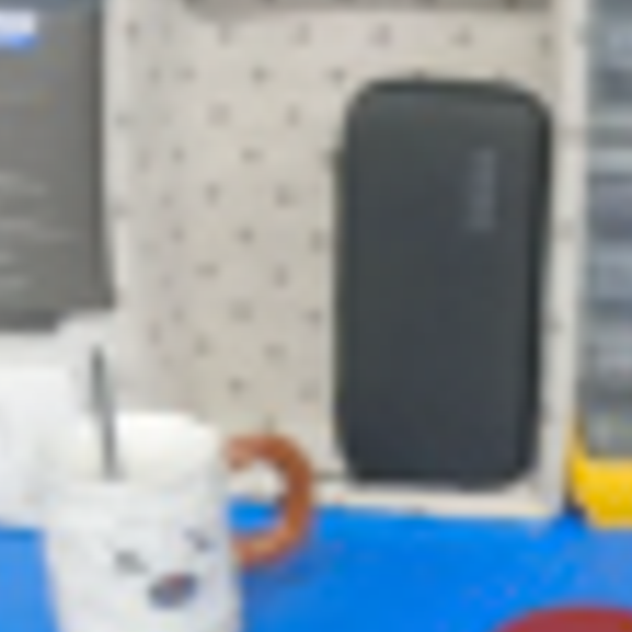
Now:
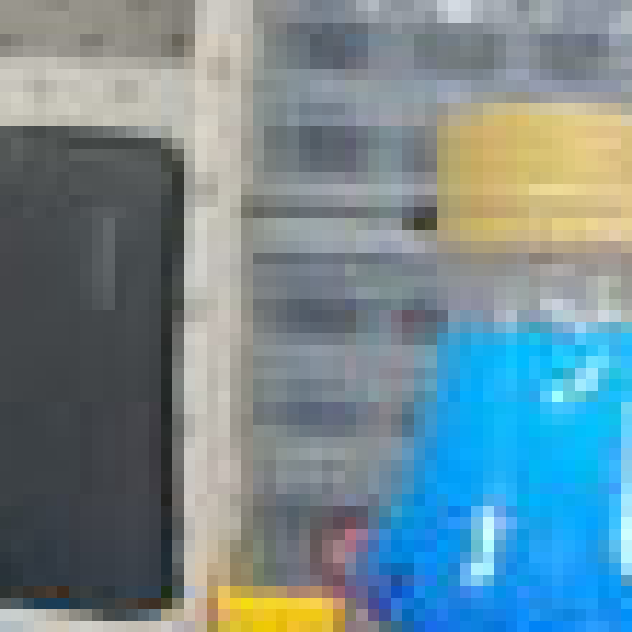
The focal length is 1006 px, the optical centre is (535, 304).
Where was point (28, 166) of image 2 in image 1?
[409, 115]
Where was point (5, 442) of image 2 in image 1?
[385, 349]
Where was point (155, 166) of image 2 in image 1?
[524, 114]
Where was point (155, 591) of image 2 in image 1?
[510, 466]
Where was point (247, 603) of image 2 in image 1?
[594, 472]
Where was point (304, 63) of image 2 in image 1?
[619, 13]
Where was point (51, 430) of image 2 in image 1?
[429, 337]
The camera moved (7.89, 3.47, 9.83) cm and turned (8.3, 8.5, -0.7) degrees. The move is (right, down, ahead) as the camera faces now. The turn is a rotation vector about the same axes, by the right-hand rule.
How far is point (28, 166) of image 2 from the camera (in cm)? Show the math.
Same point in image 1: (409, 115)
Lens distortion: too large to triangulate
Depth ≈ 38.4 cm
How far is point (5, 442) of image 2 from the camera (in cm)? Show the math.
Same point in image 1: (385, 349)
Lens distortion: too large to triangulate
Depth ≈ 39.8 cm
